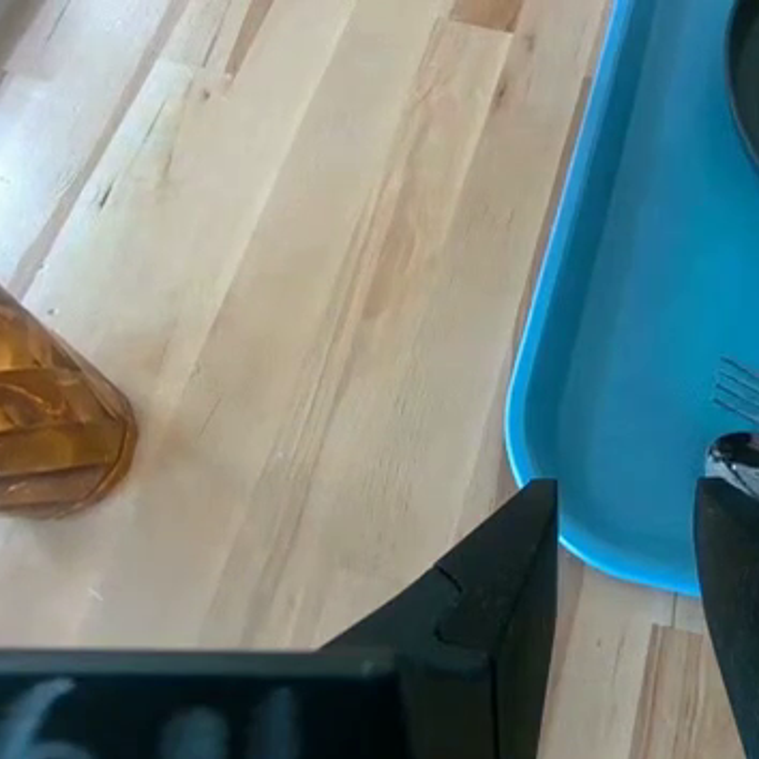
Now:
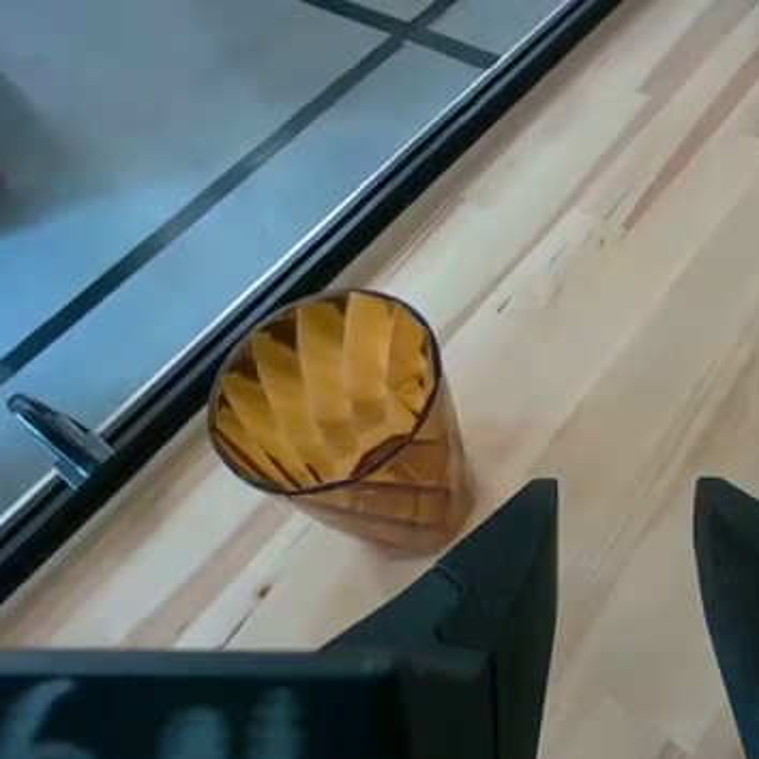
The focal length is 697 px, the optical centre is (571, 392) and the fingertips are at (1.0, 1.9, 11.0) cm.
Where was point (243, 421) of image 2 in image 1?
out of view
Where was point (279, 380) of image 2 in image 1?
out of view
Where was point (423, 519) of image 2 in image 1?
[71, 463]
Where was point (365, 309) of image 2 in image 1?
out of view
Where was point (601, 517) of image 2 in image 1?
[286, 396]
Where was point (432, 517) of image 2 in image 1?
[80, 457]
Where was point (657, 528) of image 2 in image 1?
[345, 394]
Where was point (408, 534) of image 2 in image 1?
[55, 485]
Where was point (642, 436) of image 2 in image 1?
[309, 299]
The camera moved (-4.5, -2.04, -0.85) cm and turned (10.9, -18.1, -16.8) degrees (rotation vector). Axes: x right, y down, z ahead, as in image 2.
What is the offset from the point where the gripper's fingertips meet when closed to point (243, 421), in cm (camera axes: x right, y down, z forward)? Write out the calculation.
Match in image 1: out of view, so can't triangulate
Estimated depth ≈ 27.4 cm
Right of the camera = (x - centre x) * depth / focal length = (243 - 571) * 27.4 / 697 = -12.9 cm
Down from the camera = (y - centre y) * depth / focal length = (421 - 392) * 27.4 / 697 = 1.1 cm
From the fingertips = (right, down, depth) - fingertips = (-12.9, 1.1, 27.4) - (1.0, 1.9, 11.0) = (-13.9, -0.8, 16.4) cm
Between the fingers? no
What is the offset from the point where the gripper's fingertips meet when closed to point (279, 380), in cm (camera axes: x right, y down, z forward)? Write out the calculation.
Match in image 1: out of view, so can't triangulate
Estimated depth ≈ 29.4 cm
Right of the camera = (x - centre x) * depth / focal length = (279 - 571) * 29.4 / 697 = -12.3 cm
Down from the camera = (y - centre y) * depth / focal length = (380 - 392) * 29.4 / 697 = -0.5 cm
From the fingertips = (right, down, depth) - fingertips = (-12.3, -0.5, 29.4) - (1.0, 1.9, 11.0) = (-13.3, -2.4, 18.4) cm
Between the fingers? no
